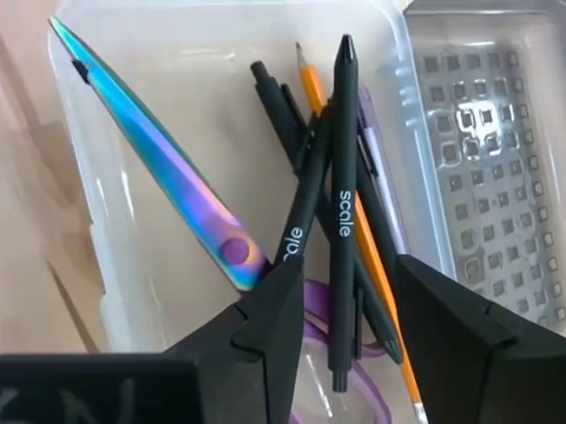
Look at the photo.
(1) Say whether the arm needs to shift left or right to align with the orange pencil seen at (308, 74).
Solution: Easy: left.
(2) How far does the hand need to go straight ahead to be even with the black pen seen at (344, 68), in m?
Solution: 0.070 m forward.
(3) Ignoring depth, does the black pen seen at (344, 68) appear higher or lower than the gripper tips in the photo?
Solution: In the photo, the black pen seen at (344, 68) appears higher than the gripper tips.
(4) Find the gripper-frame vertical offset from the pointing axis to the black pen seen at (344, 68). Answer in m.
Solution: Shift 0.055 m up.
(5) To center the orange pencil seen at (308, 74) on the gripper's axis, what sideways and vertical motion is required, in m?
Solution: It's 0.017 m left and 0.053 m up.
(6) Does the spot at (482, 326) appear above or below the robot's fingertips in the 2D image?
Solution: The spot at (482, 326) appears below the robot's fingertips in the 2D image.
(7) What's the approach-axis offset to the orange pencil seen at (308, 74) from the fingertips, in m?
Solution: 0.091 m from the fingertips.
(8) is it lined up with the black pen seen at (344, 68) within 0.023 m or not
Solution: Nope.
